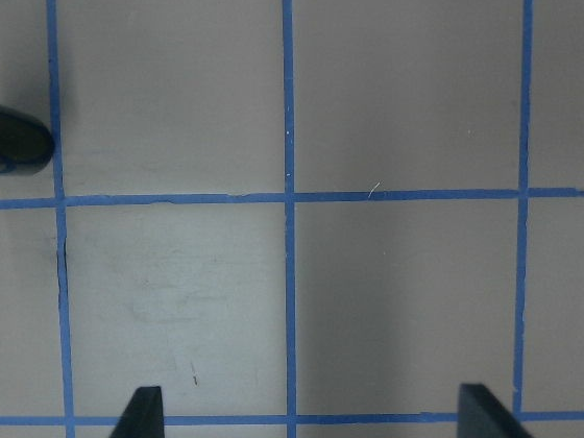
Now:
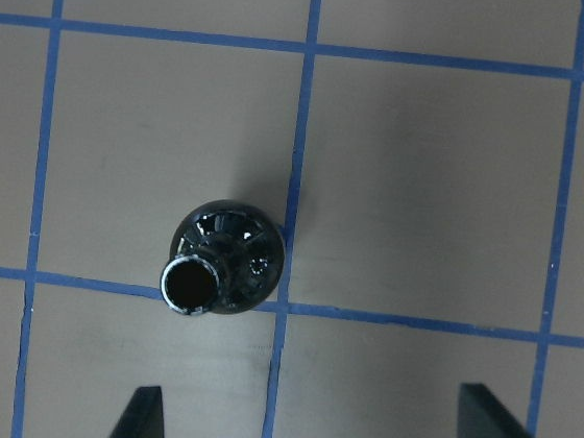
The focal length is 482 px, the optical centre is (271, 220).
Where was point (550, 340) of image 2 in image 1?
[295, 198]
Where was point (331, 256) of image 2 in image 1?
[95, 149]
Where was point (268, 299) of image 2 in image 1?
[46, 195]
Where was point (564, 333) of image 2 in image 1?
[307, 190]
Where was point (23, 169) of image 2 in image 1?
out of view
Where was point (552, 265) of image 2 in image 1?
[287, 132]
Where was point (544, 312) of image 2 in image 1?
[287, 174]
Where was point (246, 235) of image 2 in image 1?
out of view
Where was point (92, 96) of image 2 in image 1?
out of view
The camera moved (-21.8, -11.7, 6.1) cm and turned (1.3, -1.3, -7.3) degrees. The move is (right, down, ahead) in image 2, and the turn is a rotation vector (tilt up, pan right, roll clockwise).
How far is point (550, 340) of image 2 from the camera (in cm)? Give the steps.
Match in image 1: (295, 198)
Lens distortion: small
Without the rotation = (295, 198) rotated by (-1.3, 1.3, 7.3) degrees = (308, 213)
Shift in x = 308 − 550 = -242 px
Pixels from centre = 308 − 271 = 37 px
Depth = (focal length × move right − pixels from centre × move ahead) / shift = (482 × (-21.8) − 37 × 6.1) / (-242) = (-10507.6 − 225.7) / (-242) = -10733.3 / (-242) = 44.4 cm
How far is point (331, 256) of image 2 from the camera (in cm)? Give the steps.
Match in image 1: (95, 149)
Lens distortion: small
Without the rotation = (95, 149) rotated by (-1.3, 1.3, 7.3) degrees = (117, 140)
Shift in x = 117 − 331 = -214 px
Pixels from centre = 117 − 271 = -154 px
Depth = (focal length × move right − pixels from centre × move ahead) / shift = (482 × (-21.8) − (-154) × 6.1) / (-214) = (-10507.6 − (-939.4)) / (-214) = -9568.2 / (-214) = 44.7 cm
